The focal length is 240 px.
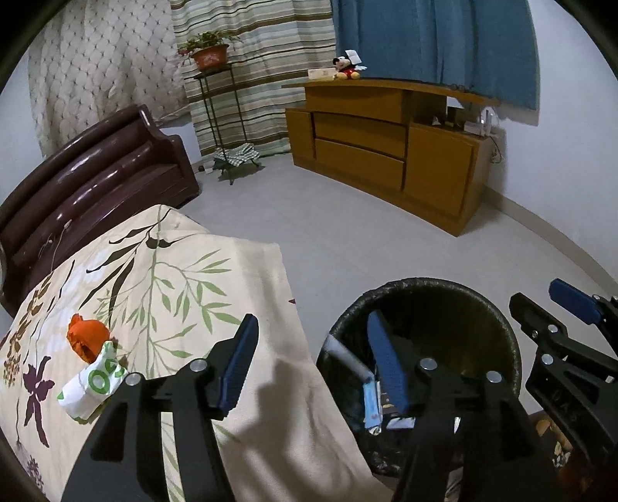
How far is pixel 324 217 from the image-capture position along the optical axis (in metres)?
1.27

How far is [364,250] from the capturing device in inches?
41.56

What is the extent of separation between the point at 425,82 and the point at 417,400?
1652 millimetres

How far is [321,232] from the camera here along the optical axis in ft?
3.89

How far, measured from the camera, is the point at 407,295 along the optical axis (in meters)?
0.30

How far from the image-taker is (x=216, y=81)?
1.40m

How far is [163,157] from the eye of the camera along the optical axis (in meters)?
1.49

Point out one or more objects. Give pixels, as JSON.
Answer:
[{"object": "green-white wrapper", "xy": [93, 386]}, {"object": "orange wad", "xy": [87, 336]}]

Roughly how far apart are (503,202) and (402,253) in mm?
884

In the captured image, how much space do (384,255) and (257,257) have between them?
0.88m

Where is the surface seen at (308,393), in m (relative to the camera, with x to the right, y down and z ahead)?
(-0.002, 0.086, 0.136)

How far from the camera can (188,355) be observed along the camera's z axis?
5.45 inches

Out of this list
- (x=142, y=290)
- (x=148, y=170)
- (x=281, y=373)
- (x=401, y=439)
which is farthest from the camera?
(x=148, y=170)

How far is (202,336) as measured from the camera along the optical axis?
14.8cm

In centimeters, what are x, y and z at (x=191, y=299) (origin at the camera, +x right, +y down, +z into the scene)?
(-10.0, 3.2, 17.5)

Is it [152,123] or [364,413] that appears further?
[152,123]

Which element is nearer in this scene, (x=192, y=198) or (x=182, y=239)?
(x=182, y=239)

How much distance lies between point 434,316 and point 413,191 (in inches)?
38.14
